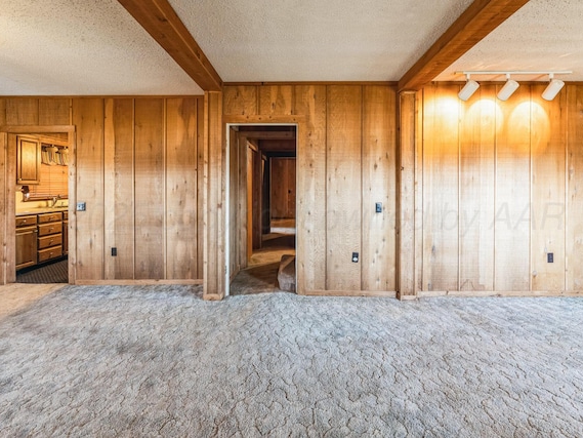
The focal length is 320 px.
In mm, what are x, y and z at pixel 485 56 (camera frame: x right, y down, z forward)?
(1833, -1529, 2976)

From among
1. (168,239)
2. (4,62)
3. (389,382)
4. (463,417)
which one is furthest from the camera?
(168,239)

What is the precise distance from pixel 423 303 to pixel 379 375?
5.52 ft

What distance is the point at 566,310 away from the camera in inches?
126

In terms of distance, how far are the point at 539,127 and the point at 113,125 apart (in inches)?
206

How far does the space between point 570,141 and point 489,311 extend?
2.25 metres

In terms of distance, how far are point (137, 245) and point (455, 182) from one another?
159 inches

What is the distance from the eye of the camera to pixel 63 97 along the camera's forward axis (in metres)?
4.26

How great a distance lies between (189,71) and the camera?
3.09 m

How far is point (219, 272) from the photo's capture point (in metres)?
3.67

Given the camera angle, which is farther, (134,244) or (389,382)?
(134,244)

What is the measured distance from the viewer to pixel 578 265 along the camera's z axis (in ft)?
12.0

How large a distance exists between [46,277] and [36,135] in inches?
91.2

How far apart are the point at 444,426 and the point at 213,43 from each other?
10.3ft

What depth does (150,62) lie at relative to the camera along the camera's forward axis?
316 cm

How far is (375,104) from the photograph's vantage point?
3669 millimetres

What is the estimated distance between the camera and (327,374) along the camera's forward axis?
6.74ft

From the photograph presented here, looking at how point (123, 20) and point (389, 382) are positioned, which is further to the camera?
point (123, 20)

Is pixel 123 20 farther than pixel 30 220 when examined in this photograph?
No

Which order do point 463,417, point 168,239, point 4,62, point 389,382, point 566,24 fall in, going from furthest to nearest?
point 168,239, point 4,62, point 566,24, point 389,382, point 463,417

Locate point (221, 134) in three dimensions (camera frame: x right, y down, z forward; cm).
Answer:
(-79, -95, 366)

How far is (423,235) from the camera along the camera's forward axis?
3669 mm

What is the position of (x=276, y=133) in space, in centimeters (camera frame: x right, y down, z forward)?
(-24, -138, 522)
